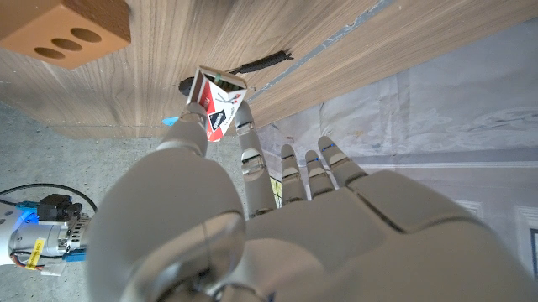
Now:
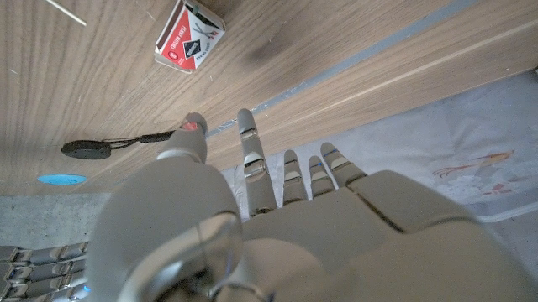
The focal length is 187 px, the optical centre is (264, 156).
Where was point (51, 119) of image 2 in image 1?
[172, 52]
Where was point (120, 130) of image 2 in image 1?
[224, 60]
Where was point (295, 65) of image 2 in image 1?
out of view
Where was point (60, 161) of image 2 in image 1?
[176, 103]
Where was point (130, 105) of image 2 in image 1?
[239, 18]
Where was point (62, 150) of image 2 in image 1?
[179, 89]
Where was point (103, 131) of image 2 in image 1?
[210, 63]
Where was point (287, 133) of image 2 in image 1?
[414, 42]
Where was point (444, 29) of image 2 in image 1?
out of view
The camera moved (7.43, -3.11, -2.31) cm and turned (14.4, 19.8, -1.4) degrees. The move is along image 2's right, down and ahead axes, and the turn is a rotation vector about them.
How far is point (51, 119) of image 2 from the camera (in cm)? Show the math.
Match in image 1: (172, 52)
Lens distortion: small, but non-square pixels can throw off triangulation
Depth: about 25.8 cm
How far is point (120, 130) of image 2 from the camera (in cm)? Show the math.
Match in image 1: (224, 60)
Lens distortion: small, but non-square pixels can throw off triangulation
Depth: about 31.6 cm
